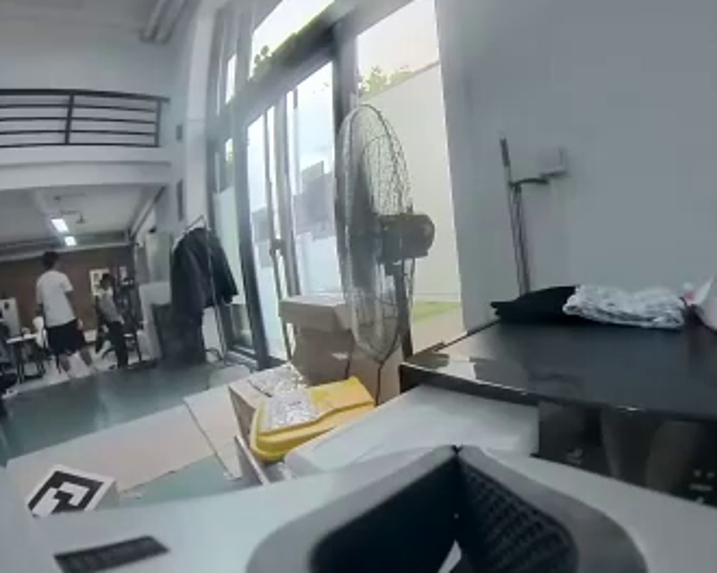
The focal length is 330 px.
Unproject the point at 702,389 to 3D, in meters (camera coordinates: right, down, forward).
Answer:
(0.273, 0.090, 0.164)

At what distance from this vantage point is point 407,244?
3.337 ft

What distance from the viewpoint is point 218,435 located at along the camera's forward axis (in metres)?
2.10

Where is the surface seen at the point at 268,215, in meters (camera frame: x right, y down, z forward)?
(-0.793, -0.603, 2.912)

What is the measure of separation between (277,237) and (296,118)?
978mm

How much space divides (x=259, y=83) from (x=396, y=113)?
5.832ft

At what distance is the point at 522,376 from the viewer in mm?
302

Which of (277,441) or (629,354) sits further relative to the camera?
(277,441)

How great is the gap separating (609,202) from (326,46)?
2.28m

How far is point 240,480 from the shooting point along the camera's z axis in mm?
1575

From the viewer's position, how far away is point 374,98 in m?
1.90

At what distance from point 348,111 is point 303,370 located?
160.5 centimetres

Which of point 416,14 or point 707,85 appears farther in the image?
point 416,14

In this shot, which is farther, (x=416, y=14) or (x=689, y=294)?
(x=416, y=14)

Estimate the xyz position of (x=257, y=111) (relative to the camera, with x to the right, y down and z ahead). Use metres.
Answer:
(-1.022, -1.624, 2.997)

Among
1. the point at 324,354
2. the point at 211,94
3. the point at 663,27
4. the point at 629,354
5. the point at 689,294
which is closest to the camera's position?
the point at 629,354

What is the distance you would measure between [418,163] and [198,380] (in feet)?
9.85

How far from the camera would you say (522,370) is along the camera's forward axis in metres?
0.32

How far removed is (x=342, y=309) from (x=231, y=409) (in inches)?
63.96

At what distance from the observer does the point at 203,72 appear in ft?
13.26

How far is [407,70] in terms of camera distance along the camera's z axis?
5.501ft

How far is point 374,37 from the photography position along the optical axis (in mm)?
1861

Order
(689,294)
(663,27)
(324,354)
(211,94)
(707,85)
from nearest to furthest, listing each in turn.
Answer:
(689,294), (707,85), (663,27), (324,354), (211,94)
